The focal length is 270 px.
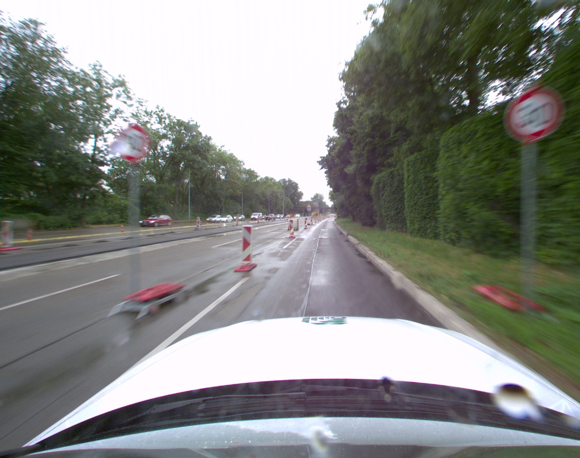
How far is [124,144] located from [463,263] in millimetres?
7036

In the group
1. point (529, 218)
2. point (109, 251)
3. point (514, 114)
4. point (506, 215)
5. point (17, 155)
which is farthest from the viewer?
point (17, 155)

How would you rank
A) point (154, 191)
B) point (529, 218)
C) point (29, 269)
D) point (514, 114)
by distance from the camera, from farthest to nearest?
point (154, 191)
point (29, 269)
point (529, 218)
point (514, 114)

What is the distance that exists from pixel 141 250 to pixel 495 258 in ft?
43.8

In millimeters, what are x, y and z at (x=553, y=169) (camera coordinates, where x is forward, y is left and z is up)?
(4714, -5179, 1144)

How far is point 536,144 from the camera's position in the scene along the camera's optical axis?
16.9 ft

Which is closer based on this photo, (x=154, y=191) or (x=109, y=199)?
(x=109, y=199)

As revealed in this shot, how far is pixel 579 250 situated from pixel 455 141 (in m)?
5.43

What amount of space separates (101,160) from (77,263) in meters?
24.0

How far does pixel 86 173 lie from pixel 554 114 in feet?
112

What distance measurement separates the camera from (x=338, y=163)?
93.0ft

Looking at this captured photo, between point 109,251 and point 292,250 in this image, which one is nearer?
point 292,250

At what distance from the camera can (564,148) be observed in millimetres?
4438

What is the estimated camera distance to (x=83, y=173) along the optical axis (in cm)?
2810

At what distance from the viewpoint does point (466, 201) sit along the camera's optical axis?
7.55 m

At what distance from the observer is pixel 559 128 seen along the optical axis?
4749 mm

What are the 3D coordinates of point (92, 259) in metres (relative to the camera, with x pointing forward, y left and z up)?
(10.80, 6.99, -1.04)

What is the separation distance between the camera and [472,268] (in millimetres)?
5292

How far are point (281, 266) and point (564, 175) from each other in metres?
6.83

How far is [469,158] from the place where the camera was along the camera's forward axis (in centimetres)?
703

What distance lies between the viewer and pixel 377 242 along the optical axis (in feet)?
36.6

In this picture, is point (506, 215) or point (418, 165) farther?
point (418, 165)

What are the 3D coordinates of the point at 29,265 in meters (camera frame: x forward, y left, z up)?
(9.68, 8.07, -1.10)
